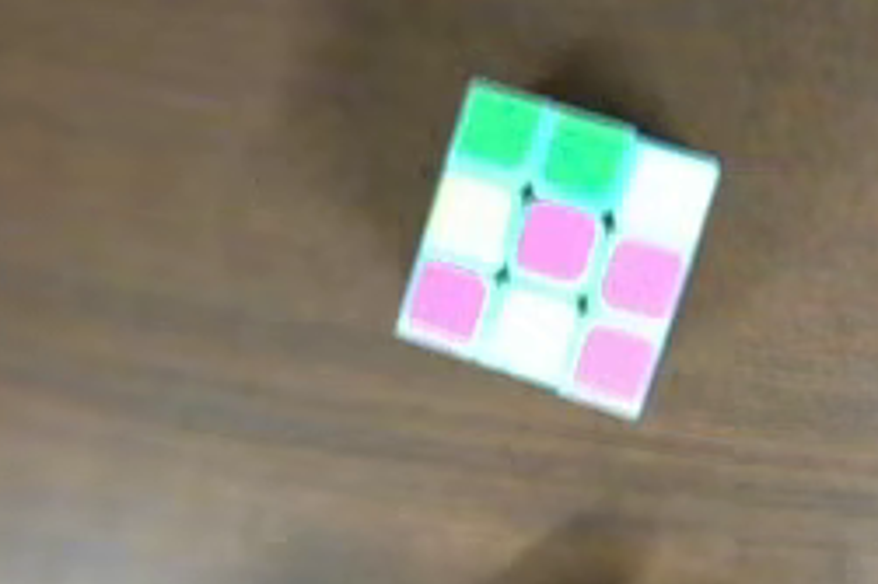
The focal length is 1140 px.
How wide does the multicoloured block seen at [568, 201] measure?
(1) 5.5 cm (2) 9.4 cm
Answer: (1) 5.5 cm
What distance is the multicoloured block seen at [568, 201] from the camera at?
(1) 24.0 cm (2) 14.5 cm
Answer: (1) 24.0 cm
